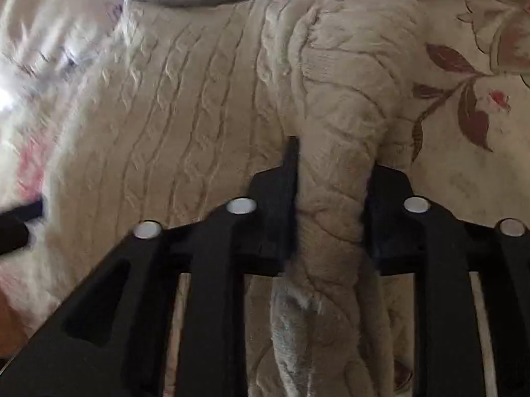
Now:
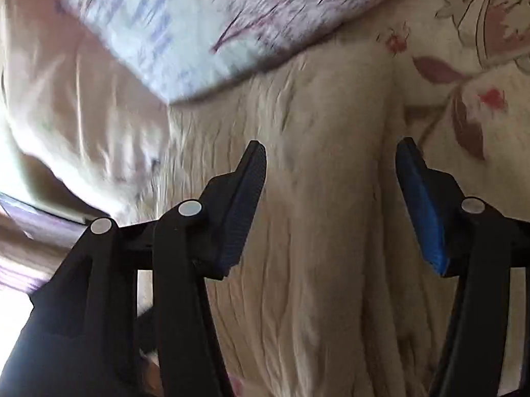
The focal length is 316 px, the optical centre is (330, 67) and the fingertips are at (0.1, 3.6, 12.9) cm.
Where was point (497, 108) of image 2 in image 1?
[502, 107]
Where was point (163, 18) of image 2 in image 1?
out of view
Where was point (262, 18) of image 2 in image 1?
out of view
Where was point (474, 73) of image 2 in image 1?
[486, 73]
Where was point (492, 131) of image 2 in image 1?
[497, 124]
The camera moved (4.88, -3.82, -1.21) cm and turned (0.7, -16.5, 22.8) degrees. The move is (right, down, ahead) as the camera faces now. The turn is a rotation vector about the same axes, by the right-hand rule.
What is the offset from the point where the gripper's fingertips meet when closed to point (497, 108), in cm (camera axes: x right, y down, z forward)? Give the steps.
Match in image 1: (502, 107)
Lens distortion: significant, but it mostly cancels in the depth
Corrected for the turn = (502, 107) rotated by (-0.7, 16.5, -22.8) degrees = (648, 13)
Parallax in x = 648 - 497 = 151 px
Pixels from centre = 648 - 330 = 318 px
Depth = (focal length × move right - pixels from centre × move ahead) / parallax = (316 × 4.88 - 318 × (-1.21)) / 151 = (1542.08 - (-384.78)) / 151 = 1926.86 / 151 = 12.8 cm
Right of the camera ≈ 7.6 cm
Down from the camera ≈ 1.8 cm
From the fingertips = (right, down, depth) - fingertips = (7.6, 1.8, 12.8) - (0.1, 3.6, 12.9) = (7.5, -1.8, -0.1) cm
Between the fingers? no
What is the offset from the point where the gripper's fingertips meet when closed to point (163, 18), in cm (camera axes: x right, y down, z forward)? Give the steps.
Match in image 1: out of view, so can't triangulate
Depth ≈ 21.2 cm
Right of the camera ≈ -12.6 cm
Down from the camera ≈ -3.7 cm
From the fingertips = (right, down, depth) - fingertips = (-12.6, -3.7, 21.2) - (0.1, 3.6, 12.9) = (-12.7, -7.3, 8.3) cm
Between the fingers? no
